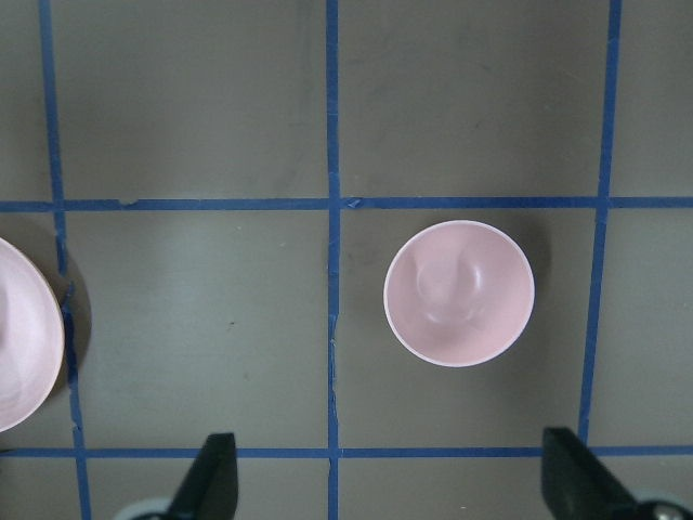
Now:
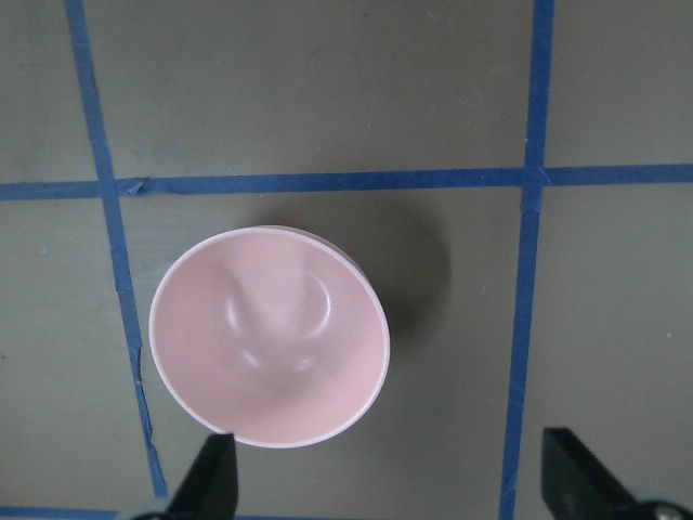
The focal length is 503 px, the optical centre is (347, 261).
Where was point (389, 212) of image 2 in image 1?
[515, 222]
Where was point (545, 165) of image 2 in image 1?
[610, 195]
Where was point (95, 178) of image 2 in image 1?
[327, 196]
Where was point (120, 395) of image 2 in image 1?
[316, 351]
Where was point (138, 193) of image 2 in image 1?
[355, 207]
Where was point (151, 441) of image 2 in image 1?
[332, 387]
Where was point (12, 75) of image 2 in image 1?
[283, 130]
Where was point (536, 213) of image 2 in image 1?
[604, 225]
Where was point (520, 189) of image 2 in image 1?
[595, 209]
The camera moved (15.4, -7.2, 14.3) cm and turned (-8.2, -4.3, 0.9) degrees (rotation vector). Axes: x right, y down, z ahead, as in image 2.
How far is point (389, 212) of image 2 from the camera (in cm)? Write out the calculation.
In image 1: (515, 222)
Lens distortion: small
With the camera's turn undone = (515, 222) rotated by (8.2, 4.3, -0.9) degrees = (561, 143)
Disparity in x = 561 - 389 = 172 px
Pixels from centre = 561 - 347 = 214 px
Depth = (focal length * move right - pixels from centre * move ahead) / disparity = (503 * 15.4 - 214 * 14.3) / 172 = (7746.2 - 3060.2) / 172 = 4686 / 172 = 27.2 cm
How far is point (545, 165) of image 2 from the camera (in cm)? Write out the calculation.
In image 1: (610, 195)
Lens distortion: small
With the camera's turn undone = (610, 195) rotated by (8.2, 4.3, -0.9) degrees = (668, 110)
Disparity in x = 668 - 545 = 123 px
Pixels from centre = 668 - 347 = 321 px
Depth = (focal length * move right - pixels from centre * move ahead) / disparity = (503 * 15.4 - 321 * 14.3) / 123 = (7746.2 - 4590.3) / 123 = 3155.9 / 123 = 25.7 cm
